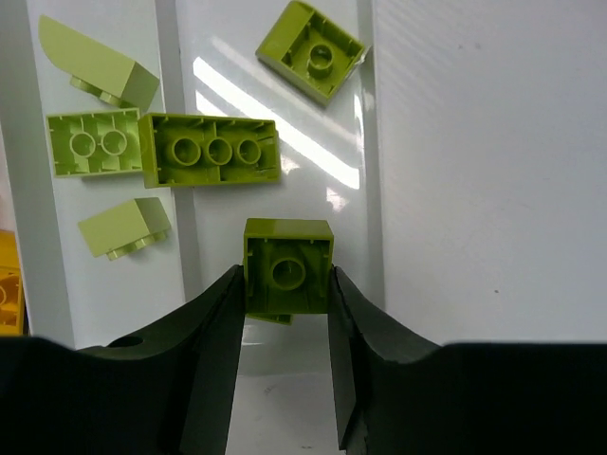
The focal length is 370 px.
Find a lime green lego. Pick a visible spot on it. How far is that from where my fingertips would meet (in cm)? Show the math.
Where the fingertips would meet: at (288, 274), depth ≈ 14.9 cm
Lime green lego: at (304, 47), depth ≈ 19.2 cm
Ahead = object depth − fingertip depth = 19.2 − 14.9 = 4.3 cm
Right of the fingertips ≈ 0.7 cm
Down from the fingertips ≈ -11.3 cm
Distance = √(ahead² + right² + down²) = √(4.3² + 0.7² + (-11.3)²) = 12.1 cm
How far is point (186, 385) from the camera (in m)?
0.07
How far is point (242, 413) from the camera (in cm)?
23.1
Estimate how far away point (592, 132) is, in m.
0.21
